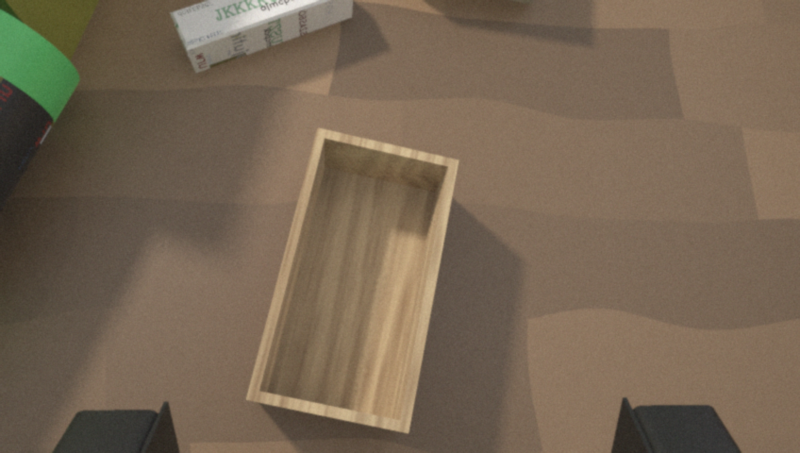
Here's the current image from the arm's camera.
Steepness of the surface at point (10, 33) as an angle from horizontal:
39°
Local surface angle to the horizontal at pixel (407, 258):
0°
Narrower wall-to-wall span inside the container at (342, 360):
0.036 m
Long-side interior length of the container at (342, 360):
0.070 m
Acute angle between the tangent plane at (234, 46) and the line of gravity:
0°
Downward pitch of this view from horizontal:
73°
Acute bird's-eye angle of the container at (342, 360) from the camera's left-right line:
79°
